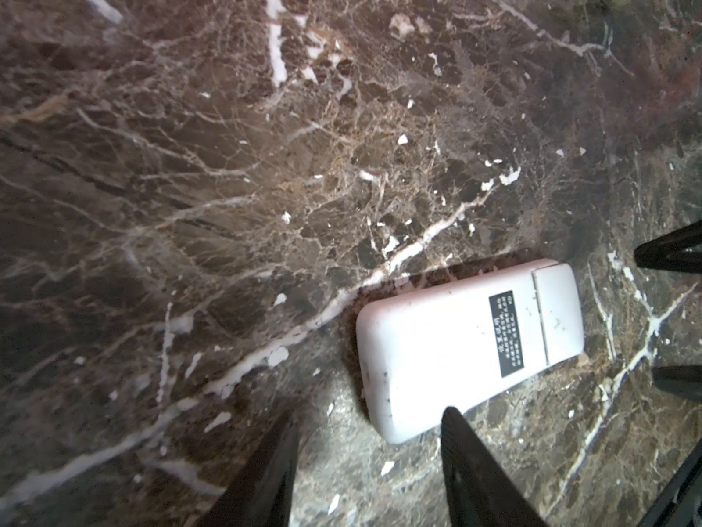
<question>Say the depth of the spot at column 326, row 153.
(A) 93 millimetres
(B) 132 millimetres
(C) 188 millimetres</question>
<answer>(B)</answer>
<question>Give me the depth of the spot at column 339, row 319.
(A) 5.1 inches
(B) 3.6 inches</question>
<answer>(A)</answer>
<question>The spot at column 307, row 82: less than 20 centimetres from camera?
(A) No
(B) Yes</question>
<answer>(B)</answer>
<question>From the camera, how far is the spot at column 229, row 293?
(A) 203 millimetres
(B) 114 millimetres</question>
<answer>(B)</answer>
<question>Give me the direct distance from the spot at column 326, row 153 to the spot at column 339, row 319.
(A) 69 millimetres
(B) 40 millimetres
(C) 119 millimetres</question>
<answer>(A)</answer>
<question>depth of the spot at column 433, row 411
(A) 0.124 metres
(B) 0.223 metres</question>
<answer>(A)</answer>
